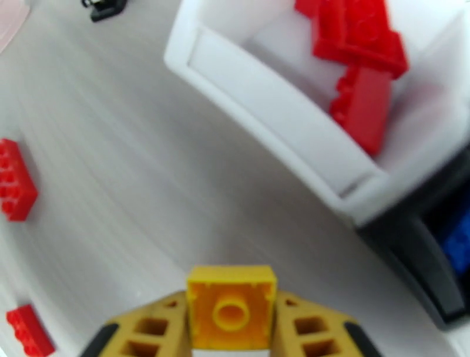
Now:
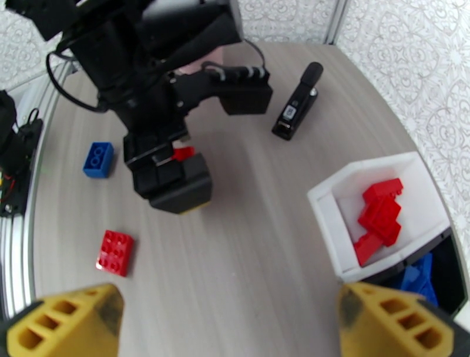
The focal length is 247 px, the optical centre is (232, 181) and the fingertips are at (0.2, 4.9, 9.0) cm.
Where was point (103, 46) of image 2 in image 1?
out of view
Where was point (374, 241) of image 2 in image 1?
[373, 80]
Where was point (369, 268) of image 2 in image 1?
[408, 163]
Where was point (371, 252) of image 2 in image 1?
[381, 107]
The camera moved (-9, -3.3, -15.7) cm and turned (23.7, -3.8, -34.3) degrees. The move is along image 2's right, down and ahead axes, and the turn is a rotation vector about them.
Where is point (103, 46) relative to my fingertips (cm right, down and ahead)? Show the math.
In image 1: out of view, so can't triangulate
Depth by eye ≈ 12.4 cm
Right of the camera ≈ -8.5 cm
Down from the camera ≈ -8.8 cm
Offset = (right, down, depth) − fingertips = (-8.5, -8.8, 12.4) − (0.2, 4.9, 9.0) = (-8.7, -13.7, 3.4) cm
Would closing now pinch that exact spot? no
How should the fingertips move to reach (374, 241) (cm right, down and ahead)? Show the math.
In image 1: (373, 80)
Lens distortion: too large to triangulate
Depth by eye ≈ 25.5 cm
Right of the camera ≈ 17.3 cm
Down from the camera ≈ 7.4 cm
Offset = (right, down, depth) − fingertips = (17.3, 7.4, 25.5) − (0.2, 4.9, 9.0) = (17.1, 2.5, 16.5) cm
Would closing now pinch that exact spot? no
